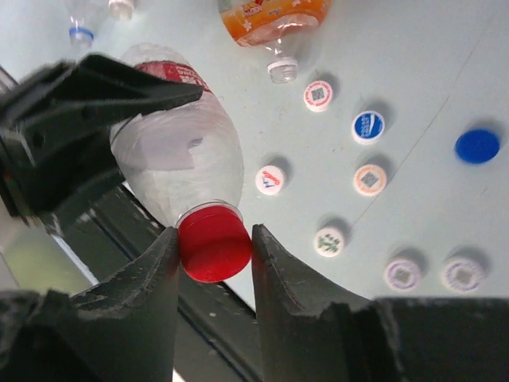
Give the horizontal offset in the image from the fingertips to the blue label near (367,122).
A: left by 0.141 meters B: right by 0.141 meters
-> B
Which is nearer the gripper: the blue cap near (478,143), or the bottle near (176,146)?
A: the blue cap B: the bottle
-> B
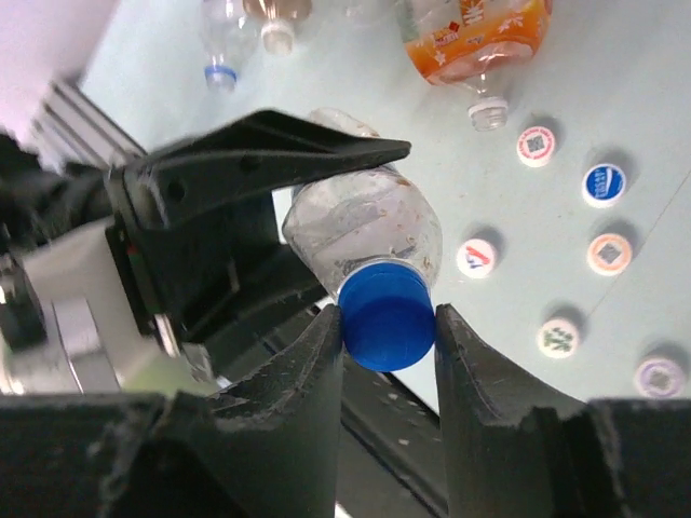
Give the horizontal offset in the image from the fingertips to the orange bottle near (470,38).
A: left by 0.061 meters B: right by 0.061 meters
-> B
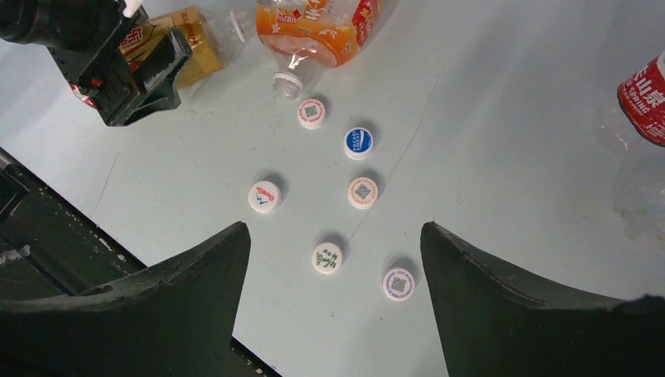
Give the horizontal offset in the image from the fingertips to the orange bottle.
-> left by 0.019 meters
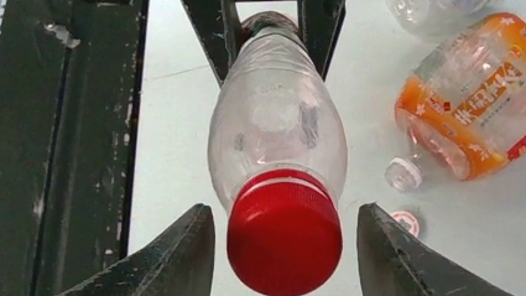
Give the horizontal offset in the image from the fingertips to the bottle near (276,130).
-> left by 0.002 meters
